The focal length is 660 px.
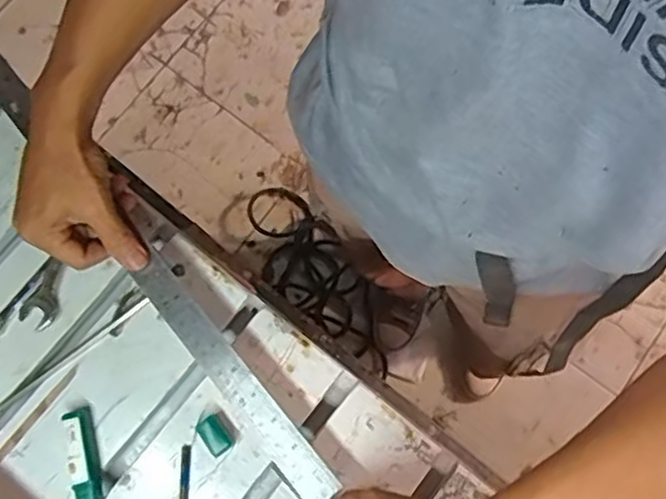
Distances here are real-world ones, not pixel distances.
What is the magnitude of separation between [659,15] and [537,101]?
0.311 ft

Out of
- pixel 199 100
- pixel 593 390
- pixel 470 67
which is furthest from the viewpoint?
pixel 199 100

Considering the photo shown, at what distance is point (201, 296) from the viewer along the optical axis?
1.924 ft

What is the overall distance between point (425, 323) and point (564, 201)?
101.2 cm

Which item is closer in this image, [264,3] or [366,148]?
[366,148]

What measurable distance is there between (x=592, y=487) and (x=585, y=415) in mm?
1005

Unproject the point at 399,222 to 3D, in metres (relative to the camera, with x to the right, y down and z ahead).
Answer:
(0.053, -0.022, 0.522)

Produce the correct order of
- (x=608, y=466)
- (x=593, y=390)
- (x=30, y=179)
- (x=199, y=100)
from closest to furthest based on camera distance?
(x=608, y=466) → (x=30, y=179) → (x=593, y=390) → (x=199, y=100)

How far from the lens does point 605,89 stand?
0.272 meters

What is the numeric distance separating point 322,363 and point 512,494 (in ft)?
0.665

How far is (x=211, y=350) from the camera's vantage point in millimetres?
541

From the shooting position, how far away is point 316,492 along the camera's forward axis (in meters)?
0.518

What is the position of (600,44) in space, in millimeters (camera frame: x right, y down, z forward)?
(107, -82, 255)

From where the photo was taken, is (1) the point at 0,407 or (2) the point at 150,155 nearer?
(1) the point at 0,407

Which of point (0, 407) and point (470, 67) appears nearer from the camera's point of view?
point (470, 67)

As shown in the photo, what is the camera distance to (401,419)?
0.559 metres

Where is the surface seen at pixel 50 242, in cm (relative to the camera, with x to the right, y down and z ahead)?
(-22.0, -0.6, 52.4)

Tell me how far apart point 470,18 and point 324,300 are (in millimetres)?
1100

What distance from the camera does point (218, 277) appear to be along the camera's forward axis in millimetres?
585

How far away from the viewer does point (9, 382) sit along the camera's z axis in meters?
0.580

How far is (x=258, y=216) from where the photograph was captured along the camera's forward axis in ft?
4.615

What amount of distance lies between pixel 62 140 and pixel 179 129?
0.975 metres

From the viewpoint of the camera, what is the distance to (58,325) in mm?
581
